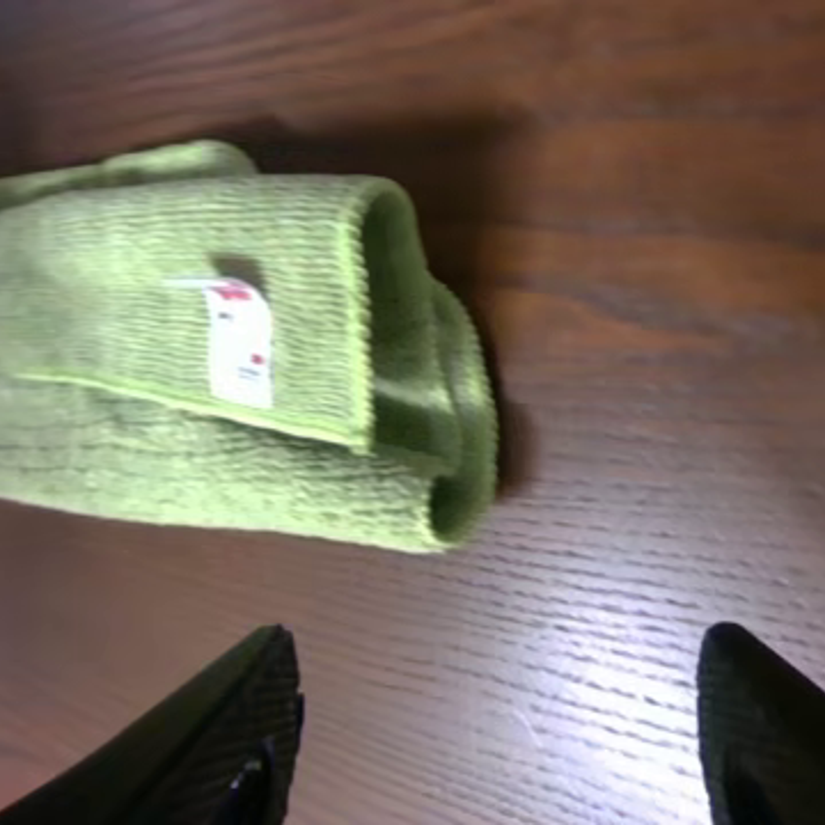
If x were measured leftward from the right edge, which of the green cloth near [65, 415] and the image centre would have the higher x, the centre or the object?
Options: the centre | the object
the object
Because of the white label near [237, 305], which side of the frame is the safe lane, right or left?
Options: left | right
right
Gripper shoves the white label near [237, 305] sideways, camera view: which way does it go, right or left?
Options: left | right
left
